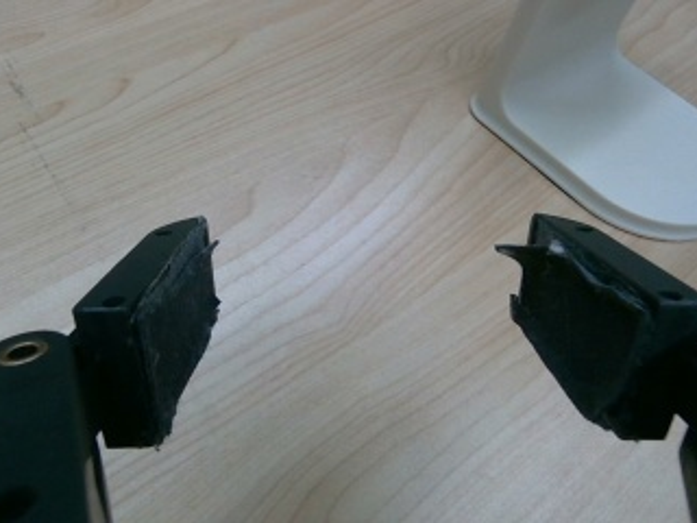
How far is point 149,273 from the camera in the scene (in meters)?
0.082

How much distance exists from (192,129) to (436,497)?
0.190m

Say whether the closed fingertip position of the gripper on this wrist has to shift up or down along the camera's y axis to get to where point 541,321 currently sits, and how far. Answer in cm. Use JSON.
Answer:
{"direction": "down", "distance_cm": 1.7}

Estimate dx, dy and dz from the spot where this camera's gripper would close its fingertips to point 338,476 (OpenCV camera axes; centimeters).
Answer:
(-0.6, 7.5, 4.8)

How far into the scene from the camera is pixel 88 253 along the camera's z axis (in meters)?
0.187

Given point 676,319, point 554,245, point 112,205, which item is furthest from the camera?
point 112,205

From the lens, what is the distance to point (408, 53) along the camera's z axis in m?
0.277

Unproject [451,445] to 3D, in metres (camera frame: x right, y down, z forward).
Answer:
(0.036, 0.064, 0.164)

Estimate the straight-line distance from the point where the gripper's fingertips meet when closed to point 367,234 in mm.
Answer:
99

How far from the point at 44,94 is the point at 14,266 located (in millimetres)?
99

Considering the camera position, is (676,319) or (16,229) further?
(16,229)

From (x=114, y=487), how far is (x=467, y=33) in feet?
0.976

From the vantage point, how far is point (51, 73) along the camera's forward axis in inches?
9.32

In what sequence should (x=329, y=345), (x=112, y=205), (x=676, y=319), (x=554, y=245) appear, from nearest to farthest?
(x=676, y=319), (x=554, y=245), (x=329, y=345), (x=112, y=205)

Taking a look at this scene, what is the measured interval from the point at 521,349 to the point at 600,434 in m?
0.039

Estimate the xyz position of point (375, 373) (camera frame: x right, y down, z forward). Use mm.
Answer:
(10, 41, 175)

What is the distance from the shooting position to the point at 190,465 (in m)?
0.152

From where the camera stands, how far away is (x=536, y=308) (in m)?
0.103

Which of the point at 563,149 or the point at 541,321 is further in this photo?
the point at 563,149

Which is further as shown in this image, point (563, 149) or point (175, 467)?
point (563, 149)

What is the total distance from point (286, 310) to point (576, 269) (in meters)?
0.117

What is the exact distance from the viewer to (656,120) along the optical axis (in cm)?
25.0

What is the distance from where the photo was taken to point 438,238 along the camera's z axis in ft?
0.689

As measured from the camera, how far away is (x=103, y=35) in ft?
0.841

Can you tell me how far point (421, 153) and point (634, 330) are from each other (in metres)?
0.173

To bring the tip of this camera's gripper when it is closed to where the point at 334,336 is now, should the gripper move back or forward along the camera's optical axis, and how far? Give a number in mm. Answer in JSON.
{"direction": "forward", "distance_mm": 73}

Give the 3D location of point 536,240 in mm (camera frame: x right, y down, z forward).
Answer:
(41, -5, 104)
